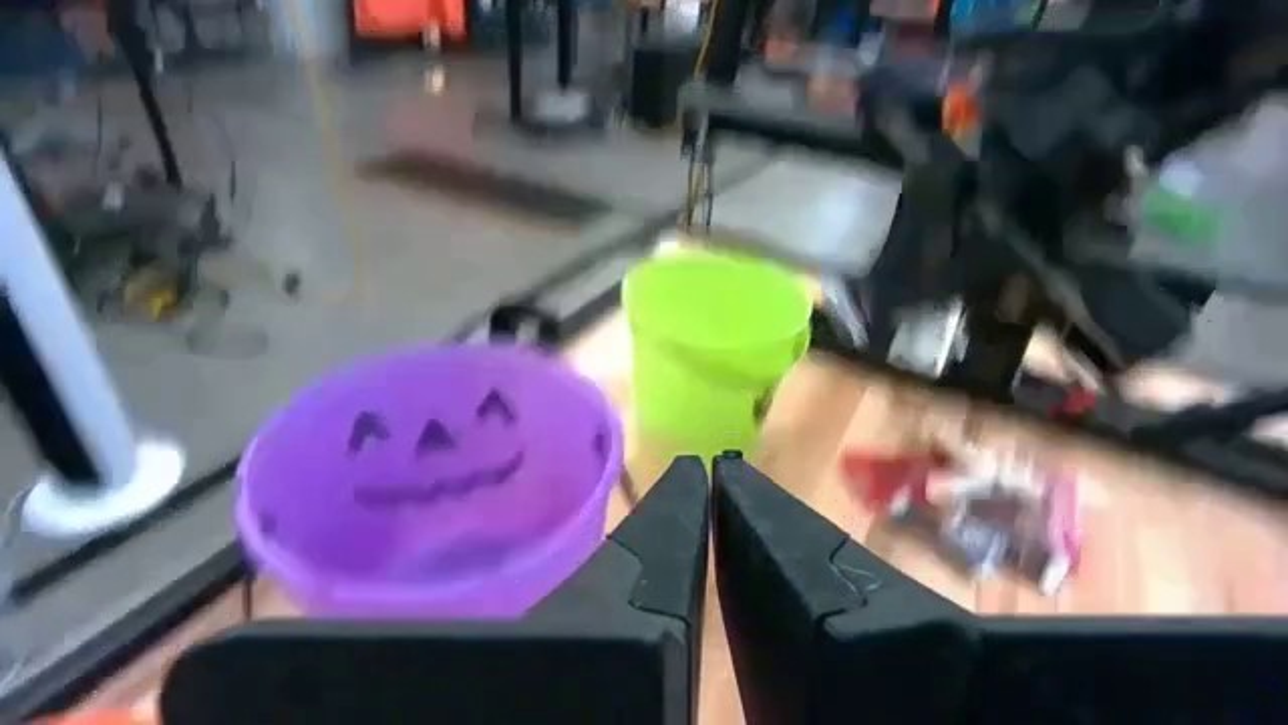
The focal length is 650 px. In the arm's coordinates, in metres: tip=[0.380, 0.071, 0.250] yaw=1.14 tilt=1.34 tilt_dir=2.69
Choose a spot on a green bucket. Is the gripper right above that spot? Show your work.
Green bucket: pixel (717, 353)
Where the gripper would land: below the image
Offset right in the image ≈ 0.048 m
Offset up in the image ≈ 0.300 m
Image right, in the arm's axes = (cos(yaw), sin(yaw)) = (cos(1.14), sin(1.14)) = (0.418, 0.909)
Image up, in the arm's axes = (-sin(yaw), cos(yaw)) = (-0.909, 0.418)
Move = offset right × image right + offset up × image up = 0.048 × (0.418, 0.909) + 0.300 × (-0.909, 0.418) = (-0.253, 0.169) m
Goal = tip + move = (0.380, 0.071) + (-0.253, 0.169) = (0.127, 0.240) m
Distance to move = √((-0.253)² + 0.169²) = 0.304 m
Lined up (within 0.02 m)? 0.304 ≥ 0.02, so no
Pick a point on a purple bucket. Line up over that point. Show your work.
Purple bucket: pixel (429, 474)
Where the gripper would land: below the image
Offset right in the image ≈ -0.131 m
Offset up in the image ≈ 0.222 m
Image right, in the arm's axes = (cos(yaw), sin(yaw)) = (cos(1.14), sin(1.14)) = (0.418, 0.909)
Image up, in the arm's axes = (-sin(yaw), cos(yaw)) = (-0.909, 0.418)
Move = offset right × image right + offset up × image up = -0.131 × (0.418, 0.909) + 0.222 × (-0.909, 0.418) = (-0.257, -0.026) m
Goal = tip + move = (0.380, 0.071) + (-0.257, -0.026) = (0.123, 0.045) m
Distance to move = √((-0.257)² + (-0.026)²) = 0.258 m
Lined up to begin with (within 0.02 m)? 0.258 ≥ 0.02, so no
